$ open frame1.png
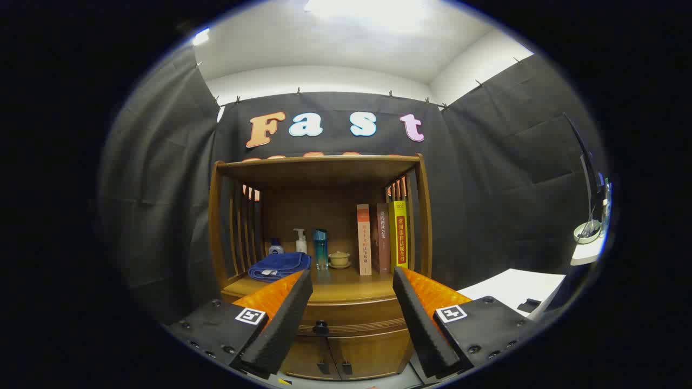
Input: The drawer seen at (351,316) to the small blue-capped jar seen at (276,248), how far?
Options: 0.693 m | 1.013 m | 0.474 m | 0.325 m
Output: 0.474 m
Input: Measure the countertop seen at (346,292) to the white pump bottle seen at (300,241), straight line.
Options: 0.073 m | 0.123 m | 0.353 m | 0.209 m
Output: 0.353 m
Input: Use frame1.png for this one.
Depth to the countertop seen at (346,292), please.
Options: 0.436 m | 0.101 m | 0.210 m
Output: 0.436 m
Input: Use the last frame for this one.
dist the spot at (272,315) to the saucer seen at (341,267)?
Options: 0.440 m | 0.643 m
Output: 0.643 m
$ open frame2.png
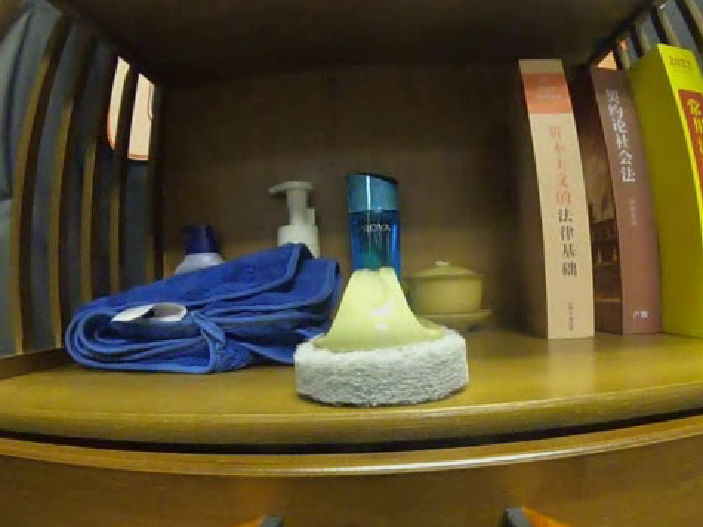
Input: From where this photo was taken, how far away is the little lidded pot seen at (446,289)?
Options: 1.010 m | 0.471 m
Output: 0.471 m
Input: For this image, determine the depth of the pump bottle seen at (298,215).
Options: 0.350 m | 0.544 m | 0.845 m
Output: 0.544 m
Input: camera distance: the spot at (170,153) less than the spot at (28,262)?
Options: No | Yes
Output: No
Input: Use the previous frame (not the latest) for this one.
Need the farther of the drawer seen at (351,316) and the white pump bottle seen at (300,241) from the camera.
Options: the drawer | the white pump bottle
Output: the white pump bottle
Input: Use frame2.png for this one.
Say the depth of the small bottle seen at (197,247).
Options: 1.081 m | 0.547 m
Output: 0.547 m
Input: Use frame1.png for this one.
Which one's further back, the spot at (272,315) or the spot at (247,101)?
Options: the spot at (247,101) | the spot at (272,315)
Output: the spot at (247,101)
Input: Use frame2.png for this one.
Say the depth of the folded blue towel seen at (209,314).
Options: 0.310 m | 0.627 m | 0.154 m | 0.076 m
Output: 0.310 m
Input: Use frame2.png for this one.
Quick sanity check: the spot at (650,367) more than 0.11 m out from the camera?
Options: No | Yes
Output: Yes
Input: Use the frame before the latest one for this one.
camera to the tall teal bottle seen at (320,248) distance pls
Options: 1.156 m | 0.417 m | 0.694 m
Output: 0.694 m
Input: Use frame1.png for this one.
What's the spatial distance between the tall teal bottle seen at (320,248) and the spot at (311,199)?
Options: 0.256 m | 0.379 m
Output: 0.256 m
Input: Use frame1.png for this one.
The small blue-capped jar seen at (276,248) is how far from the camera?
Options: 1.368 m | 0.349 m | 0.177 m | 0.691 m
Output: 0.691 m
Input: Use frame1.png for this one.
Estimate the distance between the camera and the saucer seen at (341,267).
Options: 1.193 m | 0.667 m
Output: 0.667 m
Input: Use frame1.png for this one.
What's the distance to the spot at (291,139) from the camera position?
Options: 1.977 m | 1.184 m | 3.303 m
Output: 1.184 m
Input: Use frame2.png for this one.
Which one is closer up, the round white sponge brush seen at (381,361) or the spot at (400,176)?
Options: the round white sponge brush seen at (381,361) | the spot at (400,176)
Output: the round white sponge brush seen at (381,361)
